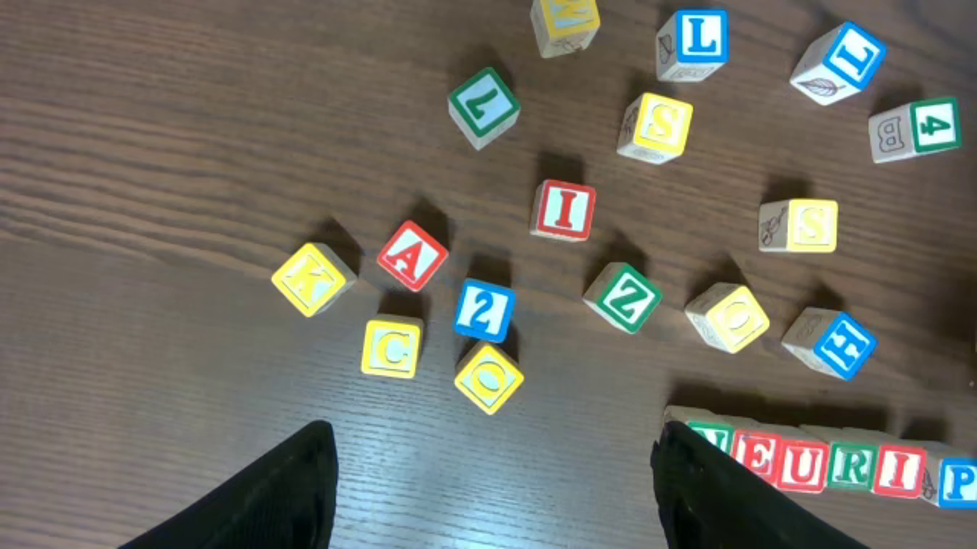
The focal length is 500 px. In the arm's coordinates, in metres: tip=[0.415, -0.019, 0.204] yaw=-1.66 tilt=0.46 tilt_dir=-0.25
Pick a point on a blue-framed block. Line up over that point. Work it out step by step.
Blue-framed block: pixel (473, 330)
Going straight down, the gripper lands at: (463, 334)
Error right in the image ≈ 0.006 m
Error up in the image ≈ 0.003 m
Image right, in the arm's axes = (cos(yaw), sin(yaw)) = (cos(-1.66), sin(-1.66)) = (-0.089, -0.996)
Image up, in the arm's axes = (-sin(yaw), cos(yaw)) = (0.996, -0.089)
Move = error right × image right + error up × image up = 0.006 × (-0.089, -0.996) + 0.003 × (0.996, -0.089) = (0.002, -0.006) m
New position = tip + move = (0.415, -0.019) + (0.002, -0.006) = (0.417, -0.025) m
Distance to move = √(0.002² + (-0.006)²) = 0.006 m
Lined up before moving (within 0.02 m)? 0.006 < 0.02, so yes
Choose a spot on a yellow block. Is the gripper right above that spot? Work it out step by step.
Yellow block: pixel (490, 378)
Going straight down, the gripper lands at: (463, 334)
Error right in the image ≈ 0.015 m
Error up in the image ≈ -0.025 m
Image right, in the arm's axes = (cos(yaw), sin(yaw)) = (cos(-1.66), sin(-1.66)) = (-0.089, -0.996)
Image up, in the arm's axes = (-sin(yaw), cos(yaw)) = (0.996, -0.089)
Move = error right × image right + error up × image up = 0.015 × (-0.089, -0.996) + (-0.025) × (0.996, -0.089) = (-0.026, -0.013) m
New position = tip + move = (0.415, -0.019) + (-0.026, -0.013) = (0.389, -0.032) m
Distance to move = √((-0.026)² + (-0.013)²) = 0.029 m
Lined up (within 0.02 m)? 0.029 ≥ 0.02, so no
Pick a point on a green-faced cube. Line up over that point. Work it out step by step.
Green-faced cube: pixel (483, 105)
Going straight down, the gripper lands at: (463, 334)
Error right in the image ≈ 0.009 m
Error up in the image ≈ 0.126 m
Image right, in the arm's axes = (cos(yaw), sin(yaw)) = (cos(-1.66), sin(-1.66)) = (-0.089, -0.996)
Image up, in the arm's axes = (-sin(yaw), cos(yaw)) = (0.996, -0.089)
Move = error right × image right + error up × image up = 0.009 × (-0.089, -0.996) + 0.126 × (0.996, -0.089) = (0.125, -0.020) m
New position = tip + move = (0.415, -0.019) + (0.125, -0.020) = (0.540, -0.039) m
Distance to move = √(0.125² + (-0.020)²) = 0.127 m
Lined up before moving (within 0.02 m)? 0.127 ≥ 0.02, so no
